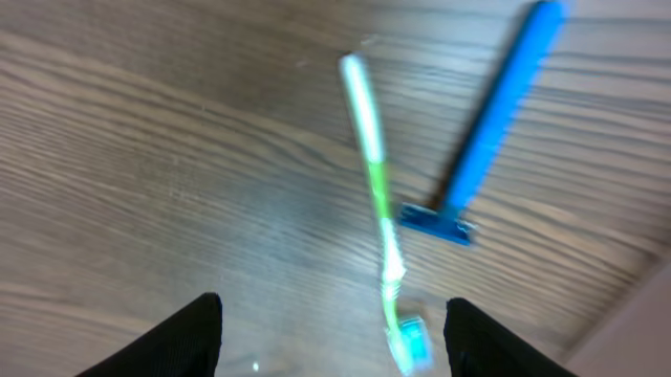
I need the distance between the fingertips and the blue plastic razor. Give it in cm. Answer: 11
